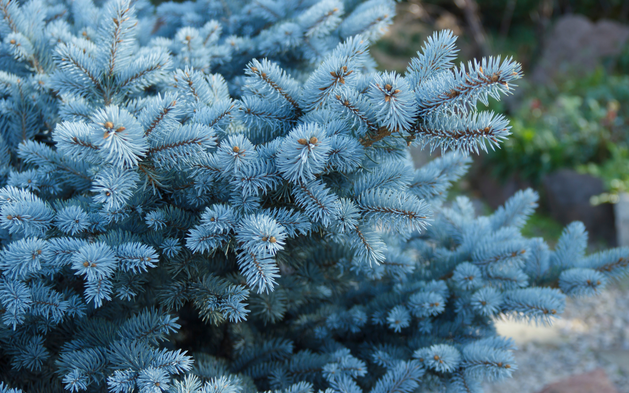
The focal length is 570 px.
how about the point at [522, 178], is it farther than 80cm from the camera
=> Yes.
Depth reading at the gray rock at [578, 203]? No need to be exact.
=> 174cm.
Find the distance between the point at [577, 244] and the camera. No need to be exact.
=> 83cm.
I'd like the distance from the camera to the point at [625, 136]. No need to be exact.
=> 178cm.
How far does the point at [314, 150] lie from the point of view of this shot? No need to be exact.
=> 66cm.
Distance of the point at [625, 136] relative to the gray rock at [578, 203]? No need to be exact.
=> 27cm.
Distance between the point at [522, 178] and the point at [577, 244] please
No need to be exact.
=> 112cm.
